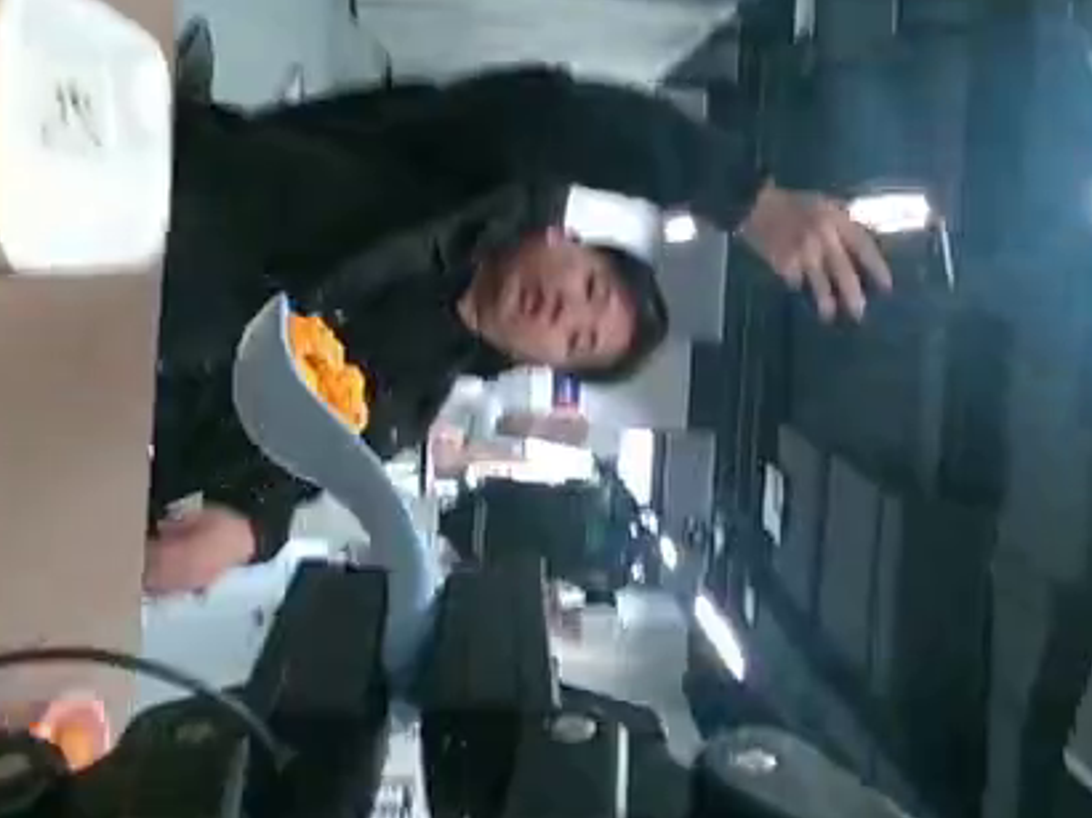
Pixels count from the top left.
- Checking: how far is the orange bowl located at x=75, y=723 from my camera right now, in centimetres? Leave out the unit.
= 52.8
